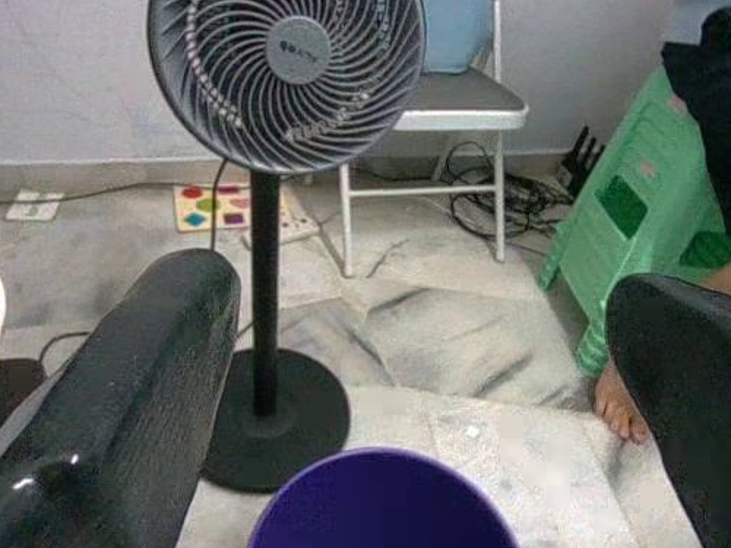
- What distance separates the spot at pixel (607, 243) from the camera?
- That's 1.160m.
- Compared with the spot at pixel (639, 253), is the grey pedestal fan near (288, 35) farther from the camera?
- no
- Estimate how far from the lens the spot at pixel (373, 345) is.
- 1.177m from the camera.
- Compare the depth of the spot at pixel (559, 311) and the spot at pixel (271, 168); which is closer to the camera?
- The spot at pixel (271, 168) is in front.
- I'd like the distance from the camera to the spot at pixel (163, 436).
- Its depth is about 0.070m.
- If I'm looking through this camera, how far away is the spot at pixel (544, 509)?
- Estimated at 0.961m.
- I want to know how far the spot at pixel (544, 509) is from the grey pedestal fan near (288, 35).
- Around 0.815m, point to point.
